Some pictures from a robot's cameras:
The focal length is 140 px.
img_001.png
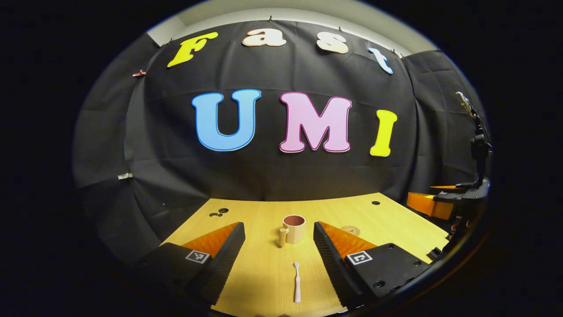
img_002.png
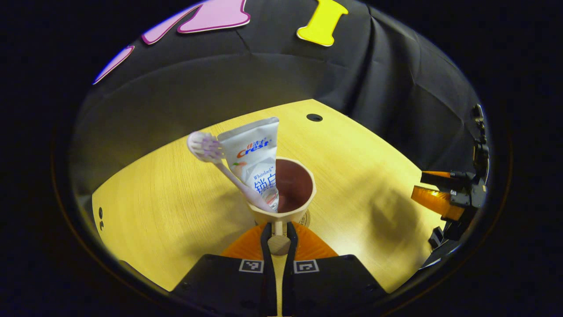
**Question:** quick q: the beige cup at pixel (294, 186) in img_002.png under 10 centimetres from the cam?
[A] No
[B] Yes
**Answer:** A

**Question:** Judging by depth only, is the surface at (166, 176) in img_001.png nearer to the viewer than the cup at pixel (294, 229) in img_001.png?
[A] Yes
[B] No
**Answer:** B

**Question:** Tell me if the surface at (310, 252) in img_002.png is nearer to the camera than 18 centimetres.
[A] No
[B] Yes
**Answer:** B

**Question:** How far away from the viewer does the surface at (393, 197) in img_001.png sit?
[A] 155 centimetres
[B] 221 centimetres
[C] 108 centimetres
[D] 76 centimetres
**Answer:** D

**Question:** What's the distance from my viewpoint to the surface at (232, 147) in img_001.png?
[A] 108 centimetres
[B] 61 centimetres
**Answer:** B

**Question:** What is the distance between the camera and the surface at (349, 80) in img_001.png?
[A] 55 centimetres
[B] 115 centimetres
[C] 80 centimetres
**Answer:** A

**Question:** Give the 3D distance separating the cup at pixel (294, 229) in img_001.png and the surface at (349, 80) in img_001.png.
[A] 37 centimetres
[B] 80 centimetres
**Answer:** B

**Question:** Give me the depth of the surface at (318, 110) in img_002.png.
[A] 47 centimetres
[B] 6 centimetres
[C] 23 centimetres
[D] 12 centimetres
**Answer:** A

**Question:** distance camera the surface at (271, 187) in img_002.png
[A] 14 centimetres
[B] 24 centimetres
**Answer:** A

